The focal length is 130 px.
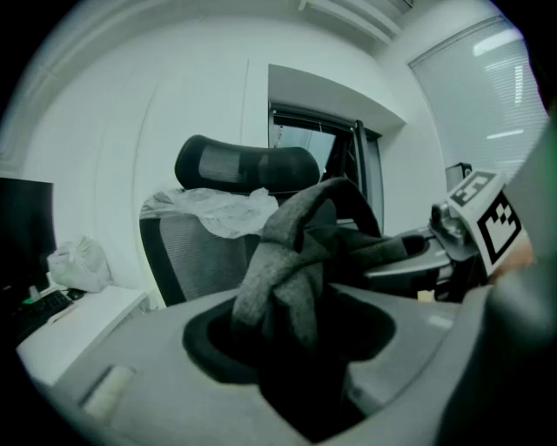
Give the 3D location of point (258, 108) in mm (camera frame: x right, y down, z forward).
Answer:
(-95, -452, 426)

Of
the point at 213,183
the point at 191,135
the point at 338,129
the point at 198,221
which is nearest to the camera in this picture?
the point at 198,221

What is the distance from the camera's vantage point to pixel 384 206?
1100 mm

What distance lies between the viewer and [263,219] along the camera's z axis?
0.30m

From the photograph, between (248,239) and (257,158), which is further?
(257,158)

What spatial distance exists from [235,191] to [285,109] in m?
0.78

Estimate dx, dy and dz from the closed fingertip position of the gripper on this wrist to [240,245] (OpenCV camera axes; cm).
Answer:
(-9.8, -0.3, 16.2)

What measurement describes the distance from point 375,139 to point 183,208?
1.61m

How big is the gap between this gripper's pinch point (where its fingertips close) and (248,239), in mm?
191

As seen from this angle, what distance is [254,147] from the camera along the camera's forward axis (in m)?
0.36

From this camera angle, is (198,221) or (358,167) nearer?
(198,221)

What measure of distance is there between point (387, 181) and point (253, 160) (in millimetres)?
1301

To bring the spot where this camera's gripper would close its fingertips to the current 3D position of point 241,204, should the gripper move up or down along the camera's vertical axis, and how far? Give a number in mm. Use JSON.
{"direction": "up", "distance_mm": 93}

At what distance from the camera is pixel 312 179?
0.36 metres

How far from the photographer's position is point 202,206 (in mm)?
238

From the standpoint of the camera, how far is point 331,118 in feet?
2.59

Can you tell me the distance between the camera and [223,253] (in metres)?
0.26

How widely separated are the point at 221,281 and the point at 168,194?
21.0cm

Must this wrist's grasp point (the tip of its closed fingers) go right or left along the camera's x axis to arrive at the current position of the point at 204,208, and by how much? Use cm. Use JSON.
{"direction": "left", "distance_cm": 16.6}

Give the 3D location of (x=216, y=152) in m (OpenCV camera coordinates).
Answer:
(-0.160, -0.168, 0.275)

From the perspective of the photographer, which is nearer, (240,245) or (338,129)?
(240,245)

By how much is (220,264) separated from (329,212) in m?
0.34

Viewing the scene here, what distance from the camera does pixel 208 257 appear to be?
0.25 m

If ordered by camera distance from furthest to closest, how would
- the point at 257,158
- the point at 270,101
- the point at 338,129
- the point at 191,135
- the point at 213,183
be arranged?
1. the point at 338,129
2. the point at 270,101
3. the point at 191,135
4. the point at 257,158
5. the point at 213,183

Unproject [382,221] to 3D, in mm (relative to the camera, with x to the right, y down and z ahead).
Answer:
(986, 0, 1122)

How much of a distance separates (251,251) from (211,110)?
559mm

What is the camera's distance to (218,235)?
0.25 metres
